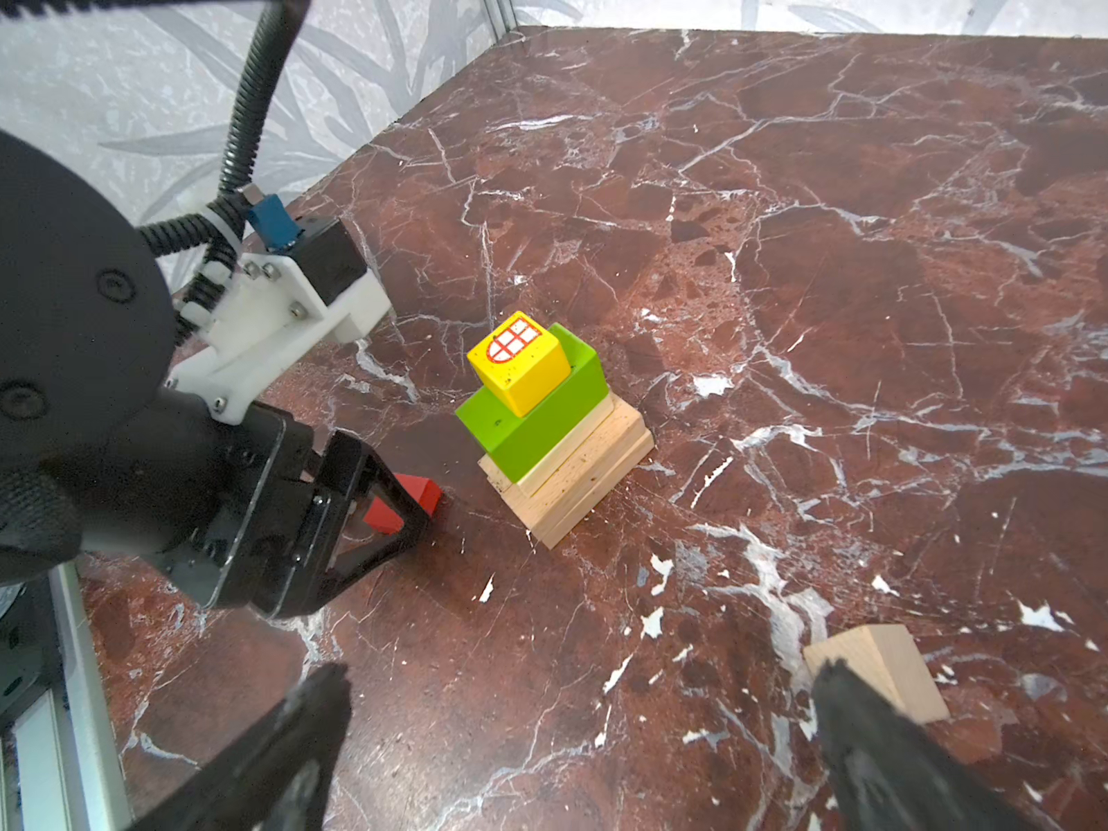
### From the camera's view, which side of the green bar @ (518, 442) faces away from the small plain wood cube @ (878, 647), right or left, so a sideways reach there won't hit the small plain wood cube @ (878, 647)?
left

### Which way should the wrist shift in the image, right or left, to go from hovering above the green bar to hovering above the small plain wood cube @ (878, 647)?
right

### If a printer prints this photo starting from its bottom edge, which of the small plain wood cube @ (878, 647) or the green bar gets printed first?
the small plain wood cube

